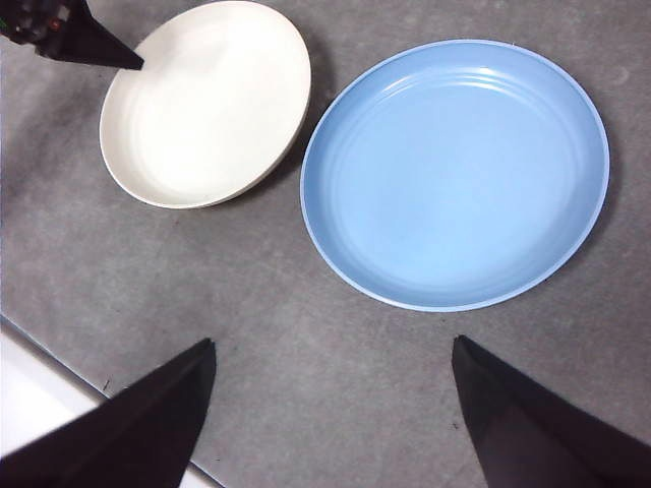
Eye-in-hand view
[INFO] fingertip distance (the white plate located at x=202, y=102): 36.2 cm
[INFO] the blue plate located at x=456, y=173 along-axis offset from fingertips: 21.7 cm
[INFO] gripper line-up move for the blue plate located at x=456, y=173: 8.6 cm right / 0.0 cm up
